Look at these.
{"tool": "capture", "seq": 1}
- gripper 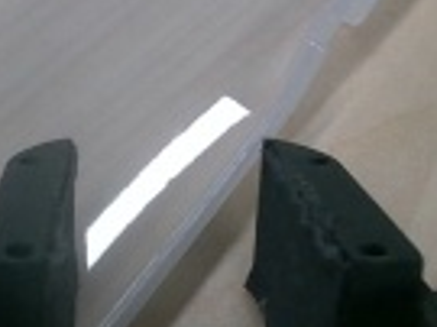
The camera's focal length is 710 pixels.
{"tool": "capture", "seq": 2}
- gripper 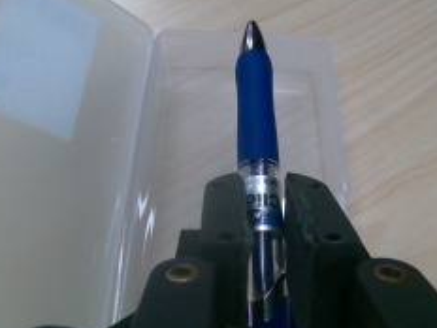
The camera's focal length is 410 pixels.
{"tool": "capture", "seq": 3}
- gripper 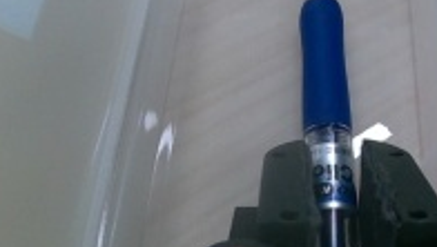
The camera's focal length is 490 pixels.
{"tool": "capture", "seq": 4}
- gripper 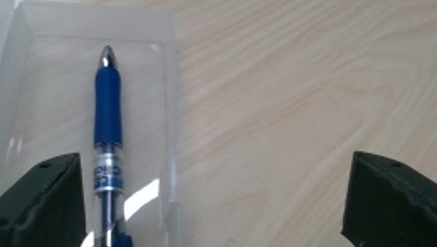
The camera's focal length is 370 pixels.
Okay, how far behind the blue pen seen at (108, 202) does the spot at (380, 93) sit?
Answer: 8.0 cm.
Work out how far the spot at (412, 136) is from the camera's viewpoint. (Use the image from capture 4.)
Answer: Looks like 20.0 cm.
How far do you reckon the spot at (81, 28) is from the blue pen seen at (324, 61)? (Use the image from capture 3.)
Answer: Roughly 5.3 cm.
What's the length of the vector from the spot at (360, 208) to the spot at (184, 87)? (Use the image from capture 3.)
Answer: Best guess: 6.0 cm.
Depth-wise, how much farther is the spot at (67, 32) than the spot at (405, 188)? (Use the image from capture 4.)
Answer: Roughly 9.5 cm.
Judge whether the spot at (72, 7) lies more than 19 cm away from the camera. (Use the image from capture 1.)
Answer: no
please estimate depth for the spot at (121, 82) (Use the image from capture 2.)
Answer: About 15.0 cm.
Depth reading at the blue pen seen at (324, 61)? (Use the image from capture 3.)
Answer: It's 10.3 cm away.
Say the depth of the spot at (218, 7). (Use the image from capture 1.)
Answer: 13.6 cm or so.
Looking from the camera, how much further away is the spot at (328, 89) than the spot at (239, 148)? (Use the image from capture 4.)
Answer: 3.3 cm, approximately.
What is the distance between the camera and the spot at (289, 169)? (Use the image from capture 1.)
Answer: 9.0 cm from the camera.
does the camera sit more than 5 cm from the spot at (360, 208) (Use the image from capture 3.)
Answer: yes
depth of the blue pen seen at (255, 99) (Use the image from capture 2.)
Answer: It's 11.5 cm away.
